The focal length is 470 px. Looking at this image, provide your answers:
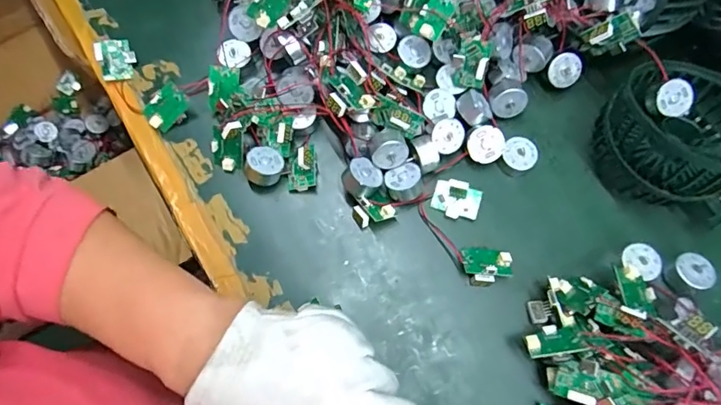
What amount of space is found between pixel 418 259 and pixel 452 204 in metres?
0.042

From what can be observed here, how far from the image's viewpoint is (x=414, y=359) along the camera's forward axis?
280mm

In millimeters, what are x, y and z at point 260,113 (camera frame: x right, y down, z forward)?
(-66, -59, 308)

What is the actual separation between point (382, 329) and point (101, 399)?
15.4 cm

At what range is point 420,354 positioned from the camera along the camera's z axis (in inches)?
11.05

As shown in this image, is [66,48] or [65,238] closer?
[65,238]

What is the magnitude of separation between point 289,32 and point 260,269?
0.153 meters

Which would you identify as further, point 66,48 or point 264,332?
point 66,48

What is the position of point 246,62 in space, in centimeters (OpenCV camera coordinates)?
(-8.0, -9.8, 32.6)

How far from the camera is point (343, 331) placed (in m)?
0.235

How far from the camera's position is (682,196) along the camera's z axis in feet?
0.907

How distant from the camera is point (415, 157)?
0.997 ft

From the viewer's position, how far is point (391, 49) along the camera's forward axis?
1.083 feet

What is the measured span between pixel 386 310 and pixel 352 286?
0.085 feet

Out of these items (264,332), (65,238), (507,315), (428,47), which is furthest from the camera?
(428,47)

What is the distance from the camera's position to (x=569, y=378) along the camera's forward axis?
0.253 m

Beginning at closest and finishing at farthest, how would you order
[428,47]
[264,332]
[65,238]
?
[264,332] < [65,238] < [428,47]

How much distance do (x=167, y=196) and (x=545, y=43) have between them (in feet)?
0.890

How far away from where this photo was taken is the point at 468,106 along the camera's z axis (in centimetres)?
31.1

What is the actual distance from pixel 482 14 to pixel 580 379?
0.232 meters

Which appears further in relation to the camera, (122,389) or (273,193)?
(273,193)

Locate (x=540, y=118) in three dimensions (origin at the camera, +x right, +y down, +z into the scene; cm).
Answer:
(12.6, -5.9, 32.8)

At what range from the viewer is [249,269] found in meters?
0.295
